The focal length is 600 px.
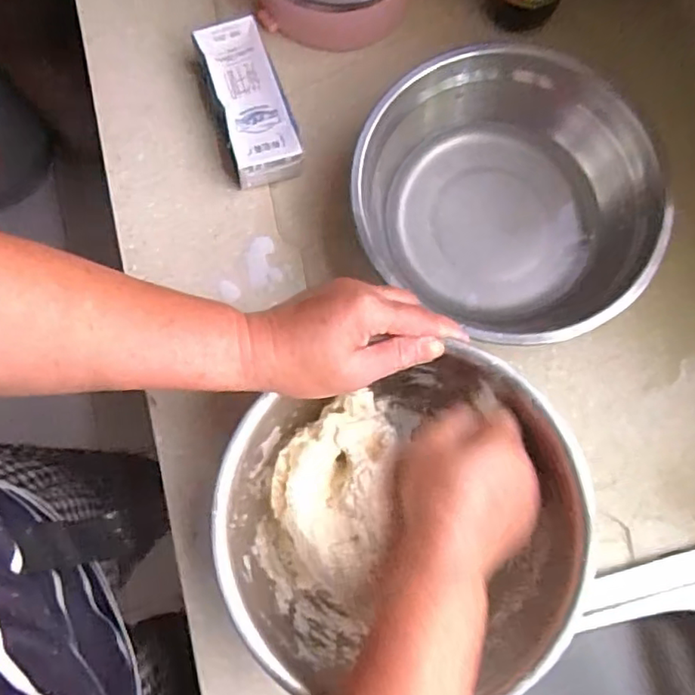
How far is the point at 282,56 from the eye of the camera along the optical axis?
1.773 feet

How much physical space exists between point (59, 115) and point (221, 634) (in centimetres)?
97.4

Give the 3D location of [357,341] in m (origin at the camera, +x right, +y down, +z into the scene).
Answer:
(0.006, -0.003, 0.361)

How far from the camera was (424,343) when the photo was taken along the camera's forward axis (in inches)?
15.01

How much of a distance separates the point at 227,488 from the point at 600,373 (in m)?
0.313

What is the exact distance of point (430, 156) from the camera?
50.5 cm

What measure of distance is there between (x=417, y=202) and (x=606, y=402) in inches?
8.85

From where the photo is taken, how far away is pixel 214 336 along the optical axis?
34.1 centimetres

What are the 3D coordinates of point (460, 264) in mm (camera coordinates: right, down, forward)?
(94, -69, 499)

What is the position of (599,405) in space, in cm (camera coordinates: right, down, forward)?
(20.4, 4.7, 48.6)

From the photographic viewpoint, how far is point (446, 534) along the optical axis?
1.071 ft

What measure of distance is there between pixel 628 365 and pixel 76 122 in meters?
1.022

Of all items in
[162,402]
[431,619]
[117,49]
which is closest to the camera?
[431,619]

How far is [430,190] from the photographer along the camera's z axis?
0.505 metres

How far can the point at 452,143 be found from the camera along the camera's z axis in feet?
1.671

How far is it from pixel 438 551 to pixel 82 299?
9.11 inches

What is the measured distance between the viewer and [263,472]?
42.7cm

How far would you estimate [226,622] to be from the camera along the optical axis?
0.452m

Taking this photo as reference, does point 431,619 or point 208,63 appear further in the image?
point 208,63

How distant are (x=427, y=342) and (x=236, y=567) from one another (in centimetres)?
18.5

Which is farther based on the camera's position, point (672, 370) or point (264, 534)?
point (672, 370)

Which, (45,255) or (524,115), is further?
(524,115)

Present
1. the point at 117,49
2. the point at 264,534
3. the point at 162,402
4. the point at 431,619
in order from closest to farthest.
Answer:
the point at 431,619, the point at 264,534, the point at 162,402, the point at 117,49
